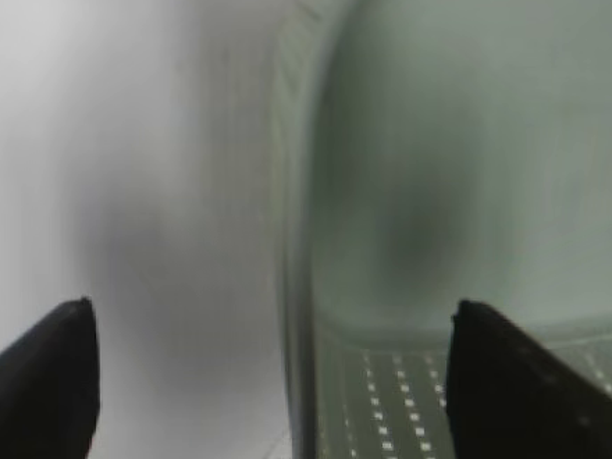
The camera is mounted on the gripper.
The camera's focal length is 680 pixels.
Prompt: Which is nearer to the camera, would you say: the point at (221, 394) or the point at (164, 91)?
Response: The point at (164, 91).

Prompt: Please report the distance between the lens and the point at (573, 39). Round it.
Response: 19 centimeters.

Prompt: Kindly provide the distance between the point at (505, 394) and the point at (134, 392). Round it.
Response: 14 centimeters.

